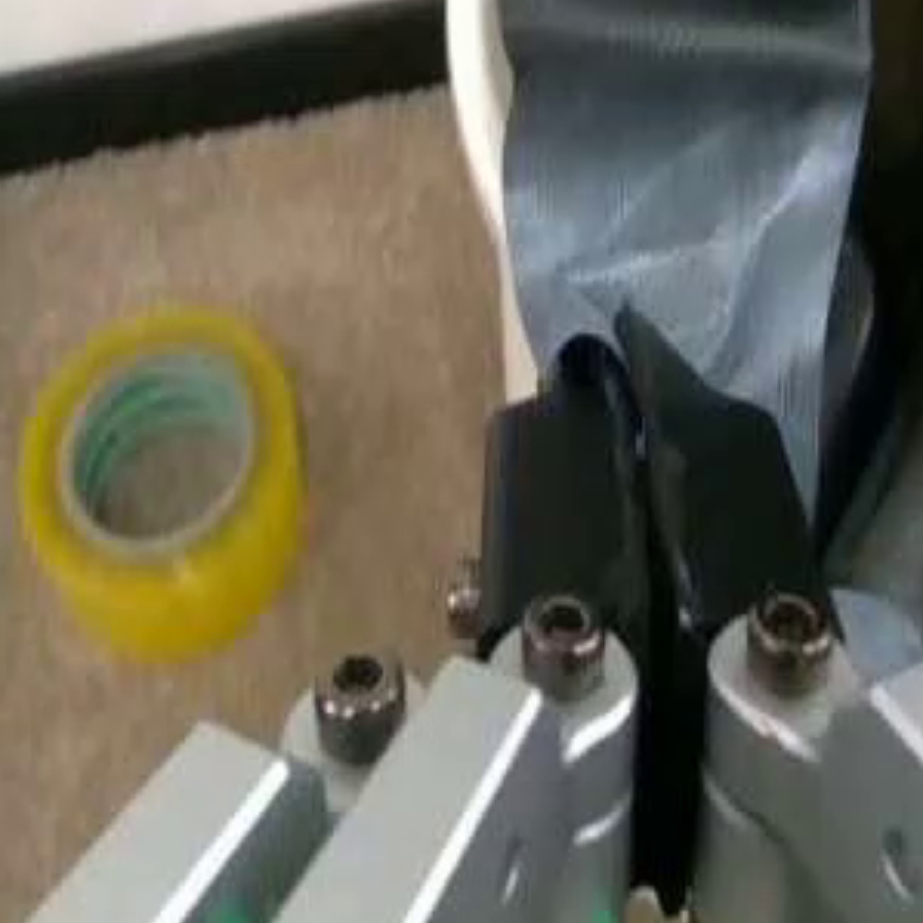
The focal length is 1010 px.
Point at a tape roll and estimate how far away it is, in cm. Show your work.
Position in the image: (177, 591)
Edges: (20, 486), (300, 486)
Span in the image = 300 - 20 = 280 px
Real span ≈ 12.1 cm
Distance = focal length * real span / span in the image = 1010 * 12.1 / 280 = 43.6 cm
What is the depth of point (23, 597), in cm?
45.6
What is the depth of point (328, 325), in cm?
53.2
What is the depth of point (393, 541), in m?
0.477
